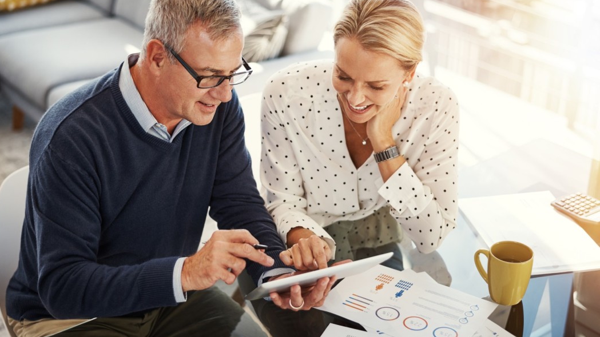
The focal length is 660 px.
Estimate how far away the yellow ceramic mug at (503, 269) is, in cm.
121.6
